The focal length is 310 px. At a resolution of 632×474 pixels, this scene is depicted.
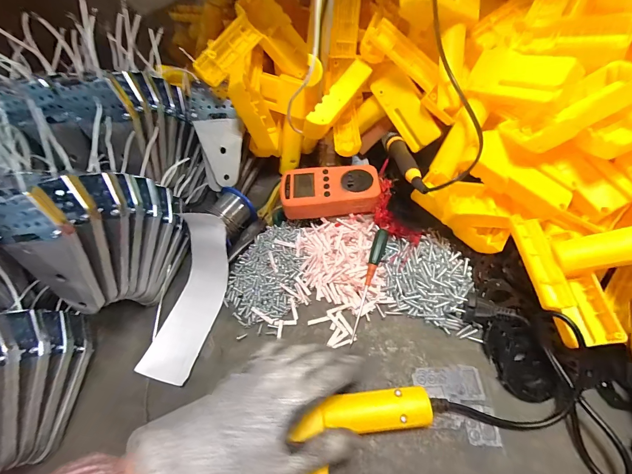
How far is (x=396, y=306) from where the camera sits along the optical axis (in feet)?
1.210

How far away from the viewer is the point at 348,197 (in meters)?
0.391

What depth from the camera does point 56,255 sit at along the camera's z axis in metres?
0.268

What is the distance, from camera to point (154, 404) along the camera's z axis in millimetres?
329

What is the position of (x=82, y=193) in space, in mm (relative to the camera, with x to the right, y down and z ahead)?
(-208, -38, 275)

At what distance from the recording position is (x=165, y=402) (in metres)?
0.329

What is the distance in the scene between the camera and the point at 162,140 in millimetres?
391

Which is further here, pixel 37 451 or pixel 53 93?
pixel 53 93

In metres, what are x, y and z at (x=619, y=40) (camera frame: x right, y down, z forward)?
(0.305, -0.197, 0.311)

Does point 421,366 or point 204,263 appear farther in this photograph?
point 204,263

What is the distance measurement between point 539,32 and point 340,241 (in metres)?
0.332

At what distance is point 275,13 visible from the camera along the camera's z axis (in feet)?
1.344

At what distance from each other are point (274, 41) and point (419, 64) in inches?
7.66

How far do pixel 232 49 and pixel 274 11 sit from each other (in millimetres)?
77

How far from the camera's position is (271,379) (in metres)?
0.239

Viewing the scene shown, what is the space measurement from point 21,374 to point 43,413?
0.158ft

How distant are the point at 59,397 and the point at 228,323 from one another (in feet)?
0.576

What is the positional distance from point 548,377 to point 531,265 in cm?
11.3

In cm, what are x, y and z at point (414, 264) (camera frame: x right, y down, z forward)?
(12.0, 3.3, 37.8)

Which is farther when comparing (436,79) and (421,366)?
(436,79)

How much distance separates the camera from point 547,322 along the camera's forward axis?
1.073ft
